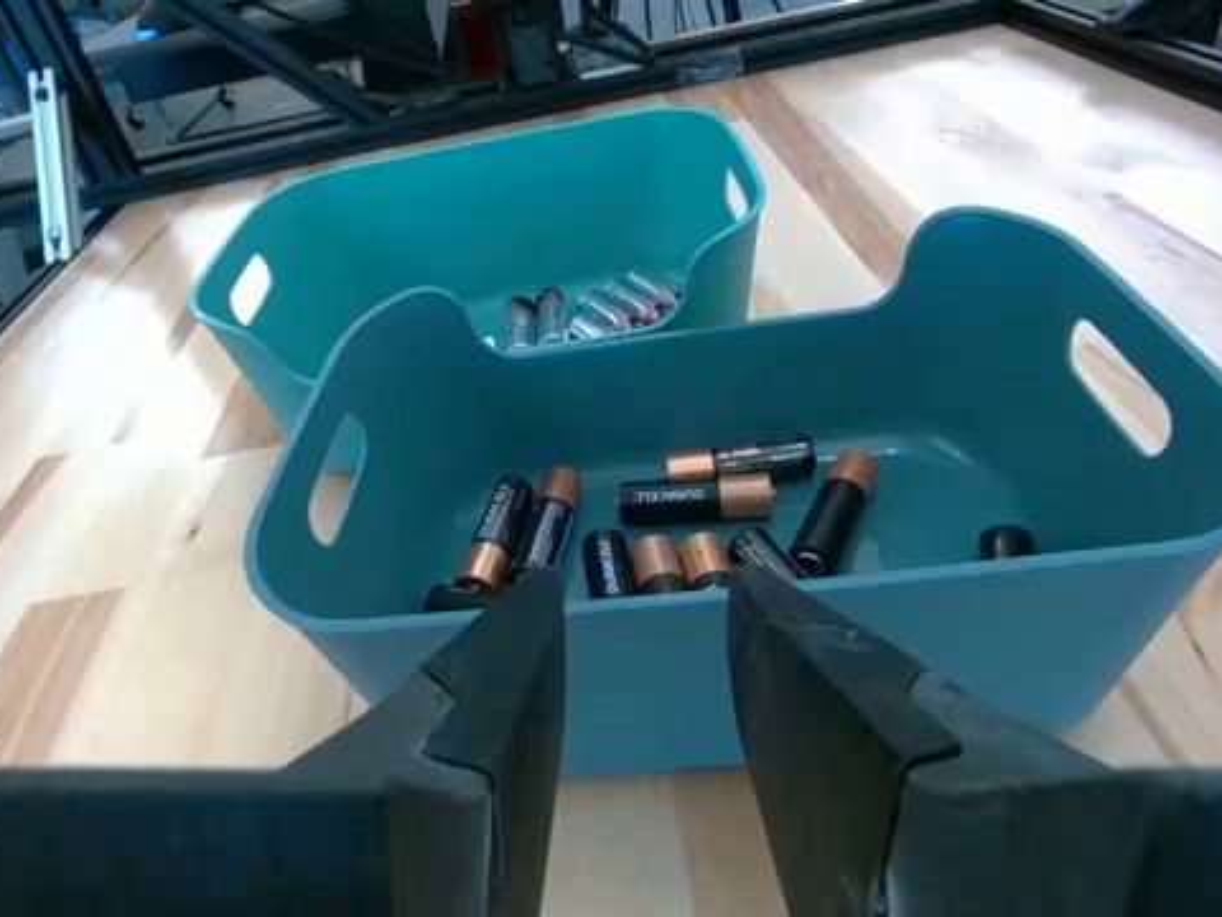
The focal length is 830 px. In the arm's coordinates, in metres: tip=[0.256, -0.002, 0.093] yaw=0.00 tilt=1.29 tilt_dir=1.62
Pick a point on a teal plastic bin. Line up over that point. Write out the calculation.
Teal plastic bin: pixel (927, 378)
Where the gripper would land: below the picture
Gap right in the picture ≈ 0.096 m
Gap up in the picture ≈ 0.154 m
Picture right, in the arm's axes = (cos(yaw), sin(yaw)) = (cos(0.00), sin(0.00)) = (1.000, 0.000)
Picture up, in the arm's axes = (-sin(yaw), cos(yaw)) = (0.000, 1.000)
Move = gap right × picture right + gap up × picture up = 0.096 × (1.000, 0.000) + 0.154 × (0.000, 1.000) = (0.096, 0.154) m
Goal = tip + move = (0.256, -0.002) + (0.096, 0.154) = (0.352, 0.152) m
Length of the move = √(0.096² + 0.154²) = 0.181 m
Lined up before moving (within 0.02 m)? 0.181 ≥ 0.02, so no
